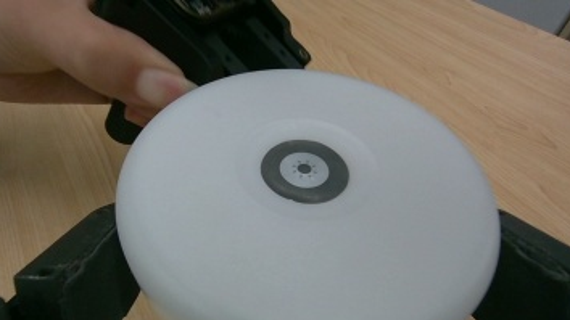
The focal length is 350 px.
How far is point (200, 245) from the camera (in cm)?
6.0
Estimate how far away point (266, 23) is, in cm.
16.1
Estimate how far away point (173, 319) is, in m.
0.058
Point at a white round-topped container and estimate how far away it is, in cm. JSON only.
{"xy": [308, 225], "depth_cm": 6.3}
